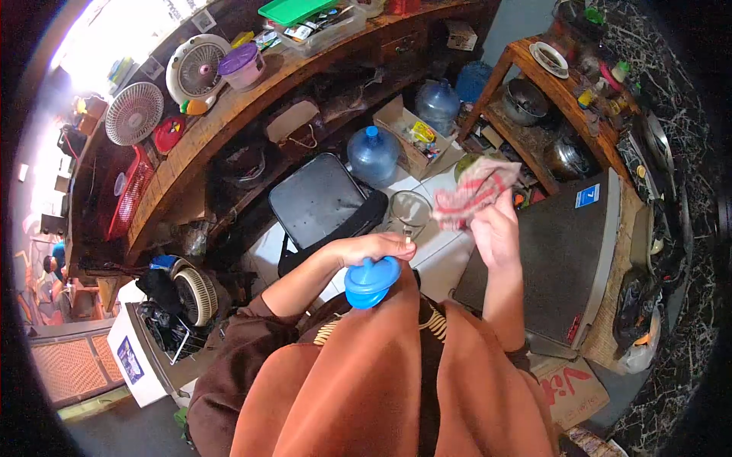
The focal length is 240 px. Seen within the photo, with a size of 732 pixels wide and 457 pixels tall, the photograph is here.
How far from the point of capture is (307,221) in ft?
3.433

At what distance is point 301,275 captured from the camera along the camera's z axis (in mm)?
336

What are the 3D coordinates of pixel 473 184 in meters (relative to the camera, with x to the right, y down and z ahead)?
(0.128, -0.065, 0.273)

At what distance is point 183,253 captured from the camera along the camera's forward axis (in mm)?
940

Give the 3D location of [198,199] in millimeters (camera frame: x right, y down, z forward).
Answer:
(-796, -166, 850)

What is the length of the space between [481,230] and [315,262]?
0.783 ft

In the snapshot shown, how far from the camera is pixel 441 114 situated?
1.336 metres

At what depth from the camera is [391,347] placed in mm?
198

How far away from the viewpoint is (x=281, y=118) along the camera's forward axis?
4.115 ft

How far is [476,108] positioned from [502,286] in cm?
121.7

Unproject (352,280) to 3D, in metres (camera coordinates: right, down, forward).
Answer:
(-0.027, 0.062, 0.321)

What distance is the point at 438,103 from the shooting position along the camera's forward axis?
1.263 metres

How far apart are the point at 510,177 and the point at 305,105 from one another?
4.613ft

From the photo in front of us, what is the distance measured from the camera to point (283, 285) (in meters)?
0.340

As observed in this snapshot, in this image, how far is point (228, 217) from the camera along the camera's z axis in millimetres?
1017
